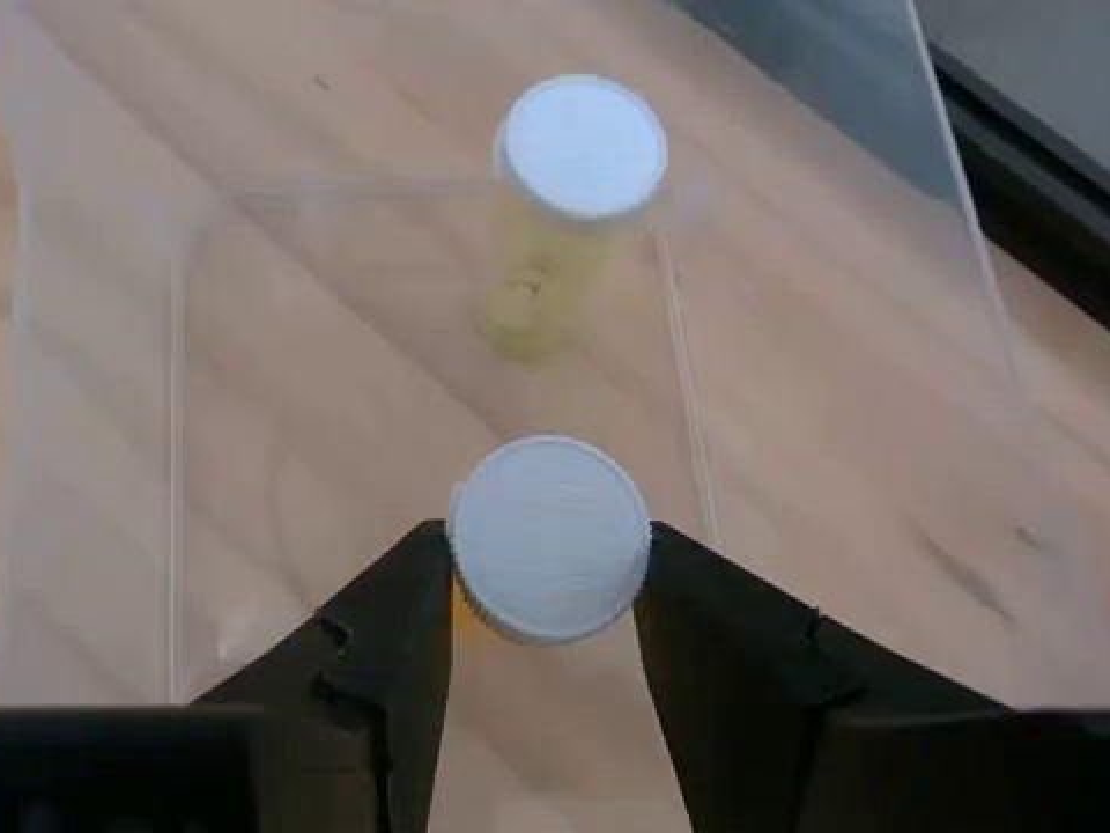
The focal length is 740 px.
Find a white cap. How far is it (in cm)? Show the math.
Location: (549, 519)
Edges: (549, 436), (549, 642)
Size in the image = 642 - 436 = 206 px
Real size ≈ 2.5 cm
Depth = focal length × real size / size in the image = 740 × 2.5 / 206 = 9.0 cm
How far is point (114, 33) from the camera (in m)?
0.20
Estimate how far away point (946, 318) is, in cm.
18.8
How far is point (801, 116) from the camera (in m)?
0.20
